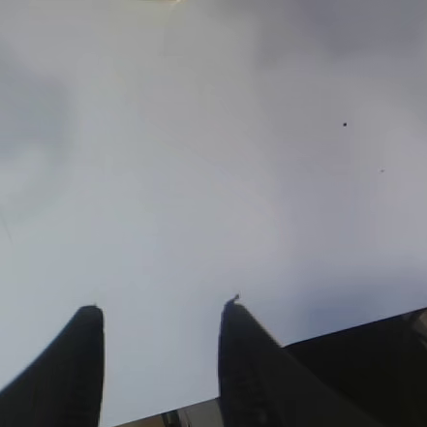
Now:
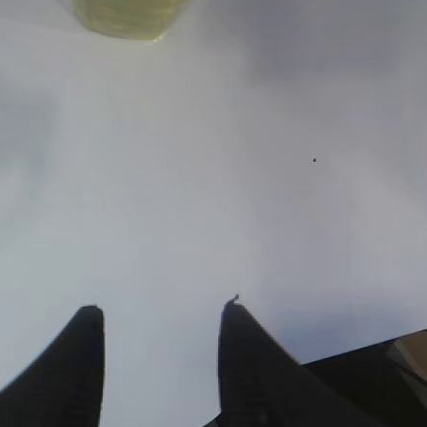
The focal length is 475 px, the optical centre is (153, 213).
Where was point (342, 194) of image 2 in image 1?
[368, 162]
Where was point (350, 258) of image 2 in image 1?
[374, 228]
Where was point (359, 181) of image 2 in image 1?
[386, 149]
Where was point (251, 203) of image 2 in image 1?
[273, 172]
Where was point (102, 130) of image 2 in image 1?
[120, 97]
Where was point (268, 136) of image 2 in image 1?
[292, 102]
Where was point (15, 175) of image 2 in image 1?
[33, 144]
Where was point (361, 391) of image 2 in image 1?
[383, 362]
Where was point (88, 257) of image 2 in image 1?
[107, 226]
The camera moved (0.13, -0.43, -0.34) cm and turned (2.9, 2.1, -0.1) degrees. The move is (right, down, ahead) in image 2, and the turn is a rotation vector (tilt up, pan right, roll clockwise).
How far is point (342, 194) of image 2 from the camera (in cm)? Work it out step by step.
Same point in image 1: (368, 162)
Lens distortion: small
Without the rotation = (368, 162) rotated by (-2.9, -2.1, 0.1) degrees = (347, 187)
Disparity in y = 187 − 194 = -7 px, too small to triangulate
Depth by eye ≈ 32.3 cm
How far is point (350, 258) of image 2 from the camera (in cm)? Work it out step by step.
Same point in image 1: (374, 228)
Lens distortion: small
Without the rotation = (374, 228) rotated by (-2.9, -2.1, 0.1) degrees = (354, 252)
Disparity in y = 252 − 258 = -6 px, too small to triangulate
Depth by eye ≈ 33.1 cm
